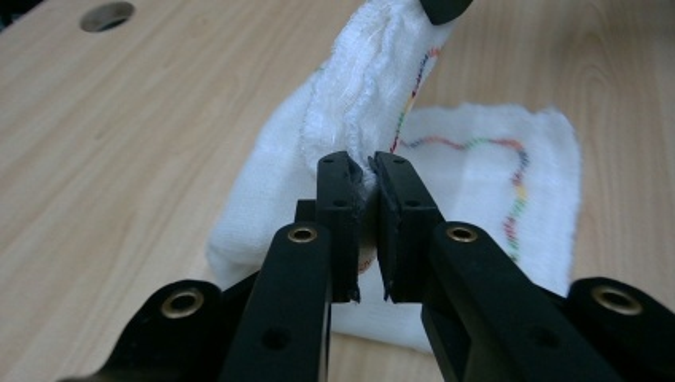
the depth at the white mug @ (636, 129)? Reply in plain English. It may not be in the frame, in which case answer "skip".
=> skip
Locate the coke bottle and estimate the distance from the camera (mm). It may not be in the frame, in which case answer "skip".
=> skip
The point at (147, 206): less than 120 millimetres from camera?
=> nope
